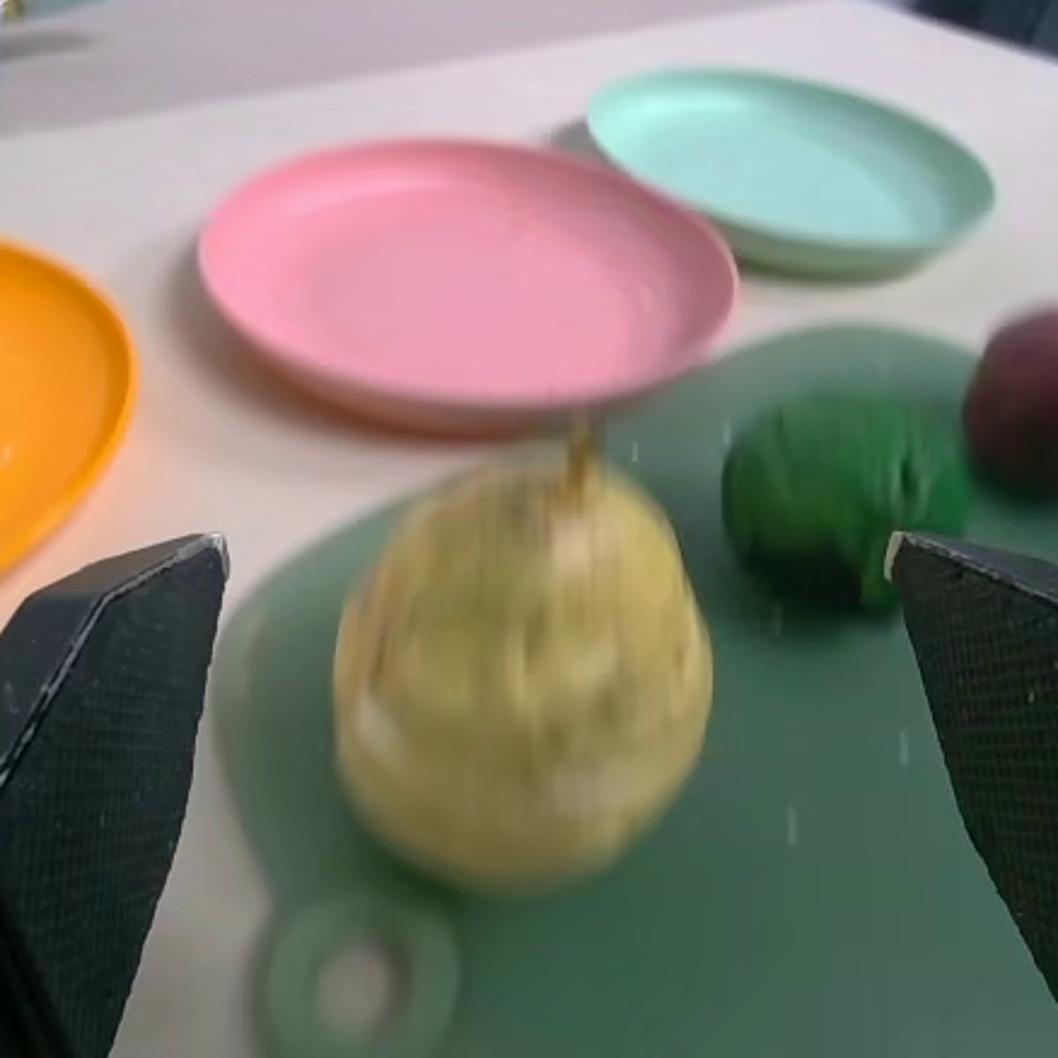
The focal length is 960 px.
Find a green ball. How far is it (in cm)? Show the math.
Position in the image: (824, 474)
Opposite edges: (723, 502), (969, 502)
Size in pixels = 969 - 723 = 246 px
Actual size ~ 5.7 cm
Distance from the camera = focal length * actual size / size in pixels = 960 * 5.7 / 246 = 22.2 cm
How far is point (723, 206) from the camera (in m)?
0.43
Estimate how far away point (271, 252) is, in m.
0.36
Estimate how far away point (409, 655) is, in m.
0.16
